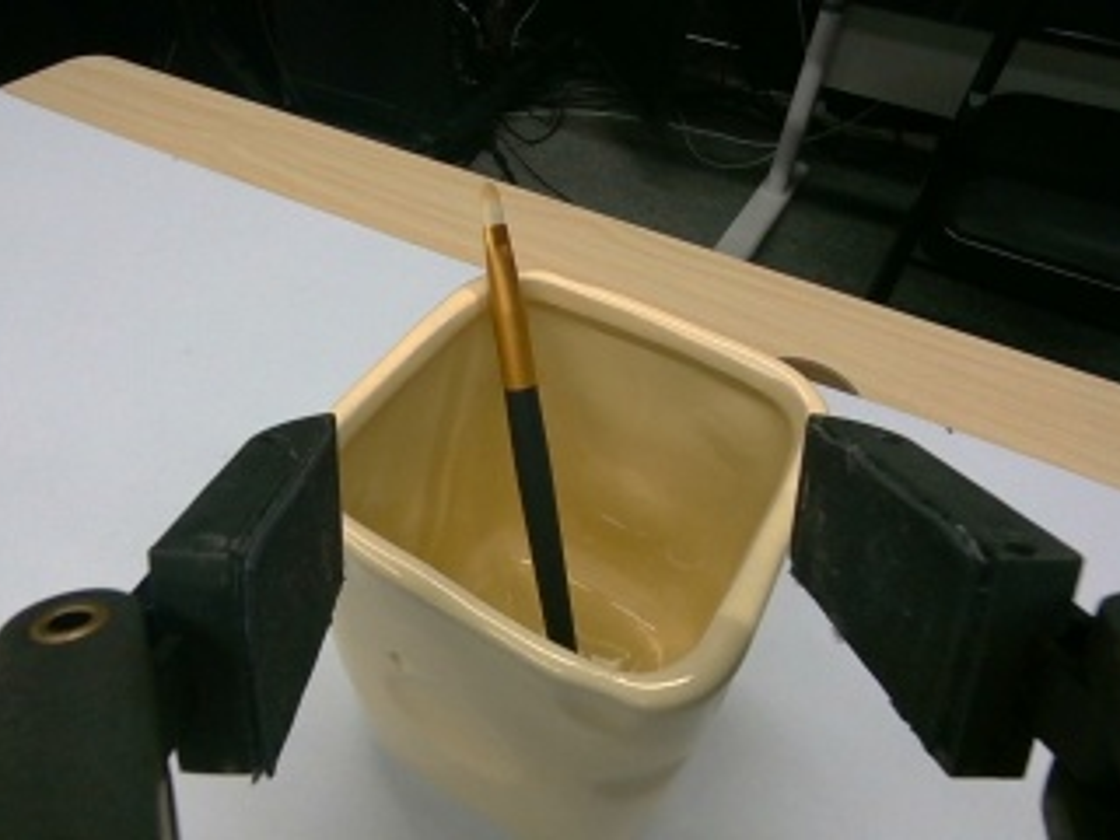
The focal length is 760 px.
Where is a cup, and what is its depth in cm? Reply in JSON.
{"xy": [547, 729], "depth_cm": 12.1}
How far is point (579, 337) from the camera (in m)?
0.171
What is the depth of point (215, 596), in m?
0.067
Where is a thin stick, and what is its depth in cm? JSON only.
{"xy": [505, 302], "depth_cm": 15.8}
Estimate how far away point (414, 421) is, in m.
0.161
